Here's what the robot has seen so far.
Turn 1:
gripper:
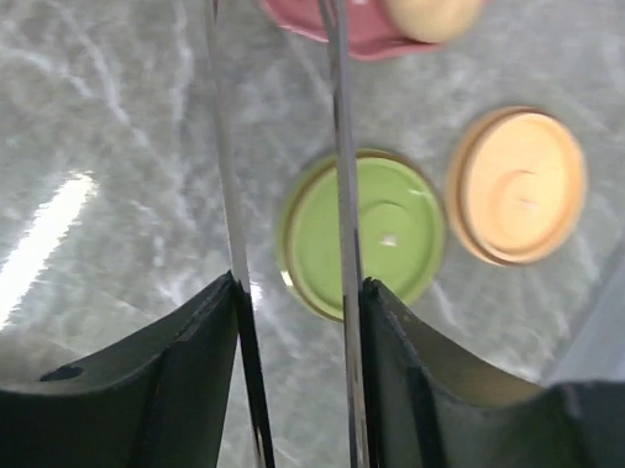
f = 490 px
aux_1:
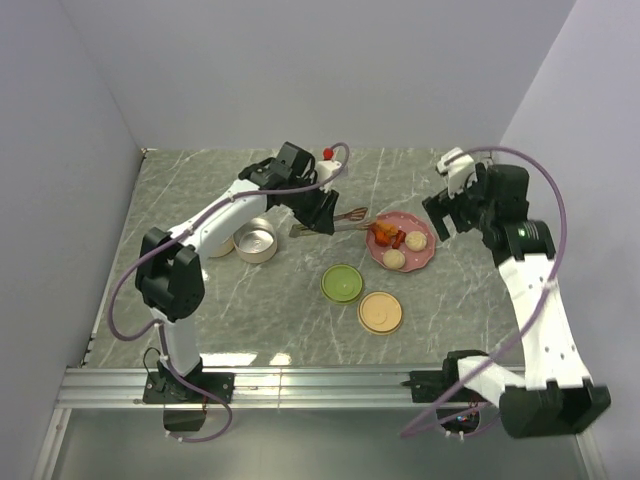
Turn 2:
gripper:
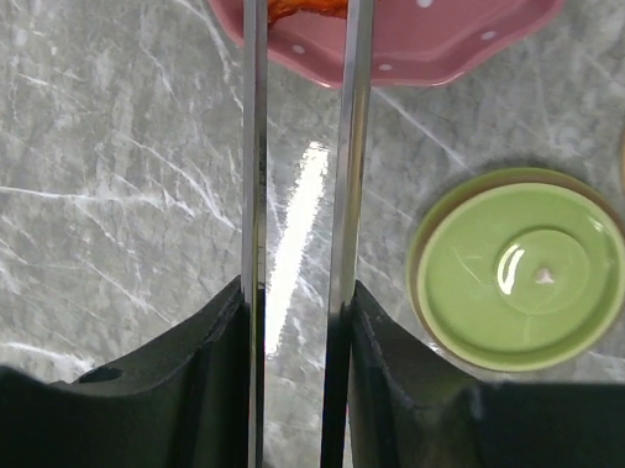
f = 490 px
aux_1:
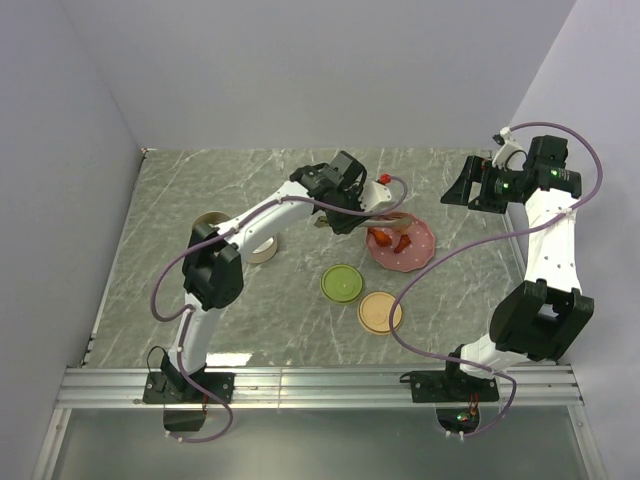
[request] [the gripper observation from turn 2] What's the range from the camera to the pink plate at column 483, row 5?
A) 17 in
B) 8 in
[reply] B) 8 in
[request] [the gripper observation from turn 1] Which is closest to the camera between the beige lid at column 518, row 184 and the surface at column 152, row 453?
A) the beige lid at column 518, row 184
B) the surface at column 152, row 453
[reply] B) the surface at column 152, row 453
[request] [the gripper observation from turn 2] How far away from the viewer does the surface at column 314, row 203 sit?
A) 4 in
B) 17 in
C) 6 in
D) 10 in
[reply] D) 10 in
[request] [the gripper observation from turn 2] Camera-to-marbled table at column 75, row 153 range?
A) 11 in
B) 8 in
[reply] A) 11 in
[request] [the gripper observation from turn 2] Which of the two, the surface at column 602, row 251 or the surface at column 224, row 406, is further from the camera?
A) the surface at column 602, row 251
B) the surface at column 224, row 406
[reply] A) the surface at column 602, row 251
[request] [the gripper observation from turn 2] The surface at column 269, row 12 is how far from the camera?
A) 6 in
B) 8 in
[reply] B) 8 in
